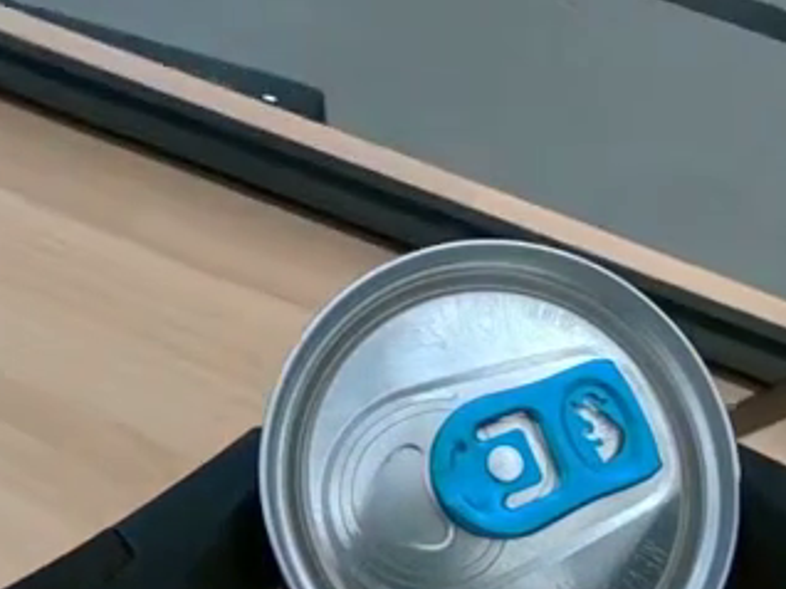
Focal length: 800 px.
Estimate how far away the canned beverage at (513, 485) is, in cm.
8.8
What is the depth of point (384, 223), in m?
0.296
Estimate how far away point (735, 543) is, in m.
0.086
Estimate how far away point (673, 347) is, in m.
0.092
